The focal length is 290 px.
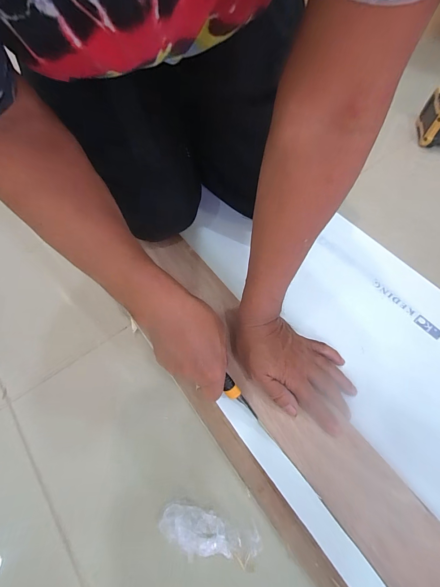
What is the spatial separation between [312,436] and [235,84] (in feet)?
1.53

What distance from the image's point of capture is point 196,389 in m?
0.38

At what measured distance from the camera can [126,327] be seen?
437 millimetres

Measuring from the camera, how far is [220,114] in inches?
16.63

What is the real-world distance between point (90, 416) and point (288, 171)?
37.5 cm

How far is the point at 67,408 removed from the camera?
38.6 centimetres

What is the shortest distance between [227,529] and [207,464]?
2.53 inches

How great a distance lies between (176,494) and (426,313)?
0.42 m

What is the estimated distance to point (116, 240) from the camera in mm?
264

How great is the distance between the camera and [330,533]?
0.28 metres

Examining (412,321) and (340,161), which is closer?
(340,161)

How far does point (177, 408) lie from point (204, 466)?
0.07m

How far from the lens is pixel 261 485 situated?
0.33 m

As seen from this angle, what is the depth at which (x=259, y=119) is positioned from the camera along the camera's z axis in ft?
1.42

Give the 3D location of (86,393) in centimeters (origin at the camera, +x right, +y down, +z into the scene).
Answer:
(-18.2, 13.5, 39.8)

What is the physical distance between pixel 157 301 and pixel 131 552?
266 millimetres

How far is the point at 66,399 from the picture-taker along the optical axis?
1.281ft

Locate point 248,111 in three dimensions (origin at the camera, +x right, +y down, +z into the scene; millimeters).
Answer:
(41, -264, 427)

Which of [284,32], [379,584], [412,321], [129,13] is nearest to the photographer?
[129,13]

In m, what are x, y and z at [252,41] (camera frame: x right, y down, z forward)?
(0.043, -0.328, 0.383)

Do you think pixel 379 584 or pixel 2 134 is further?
pixel 379 584

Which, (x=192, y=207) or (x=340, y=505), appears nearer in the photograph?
(x=340, y=505)

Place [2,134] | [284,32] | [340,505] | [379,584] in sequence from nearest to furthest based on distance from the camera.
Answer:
[2,134] < [379,584] < [340,505] < [284,32]
